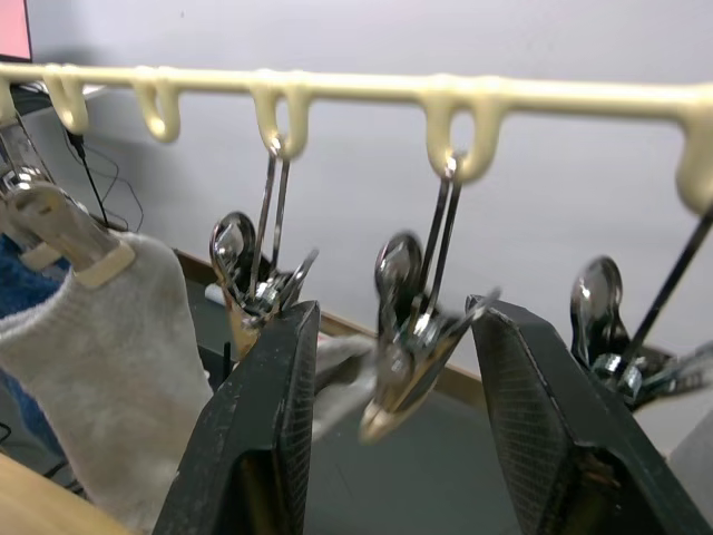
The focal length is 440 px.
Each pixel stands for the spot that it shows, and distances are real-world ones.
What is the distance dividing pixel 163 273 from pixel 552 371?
18.4 cm

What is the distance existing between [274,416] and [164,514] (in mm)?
18

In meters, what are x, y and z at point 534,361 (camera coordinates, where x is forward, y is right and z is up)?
(0.071, 0.029, -0.016)

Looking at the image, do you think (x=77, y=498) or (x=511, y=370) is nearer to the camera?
(x=511, y=370)

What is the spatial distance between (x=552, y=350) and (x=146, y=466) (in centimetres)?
23.7

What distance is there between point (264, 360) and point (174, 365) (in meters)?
0.173

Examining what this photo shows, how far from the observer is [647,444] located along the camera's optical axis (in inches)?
2.34

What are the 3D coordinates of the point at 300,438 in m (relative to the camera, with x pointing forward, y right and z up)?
(0.072, -0.009, -0.029)

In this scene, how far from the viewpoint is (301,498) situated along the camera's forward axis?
0.244 ft

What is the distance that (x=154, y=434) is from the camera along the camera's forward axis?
9.04 inches

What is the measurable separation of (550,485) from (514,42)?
792mm

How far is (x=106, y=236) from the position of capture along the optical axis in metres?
0.182

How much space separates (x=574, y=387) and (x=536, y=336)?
0.040ft

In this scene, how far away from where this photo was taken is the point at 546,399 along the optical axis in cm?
6.6

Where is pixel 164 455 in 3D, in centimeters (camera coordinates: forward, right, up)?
(23.0, -10.2, -10.1)

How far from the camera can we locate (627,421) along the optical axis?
6.2cm

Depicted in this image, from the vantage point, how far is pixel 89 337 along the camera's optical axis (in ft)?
0.636

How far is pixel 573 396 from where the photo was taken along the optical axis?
0.065 meters

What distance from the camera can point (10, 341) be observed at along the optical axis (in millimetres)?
174
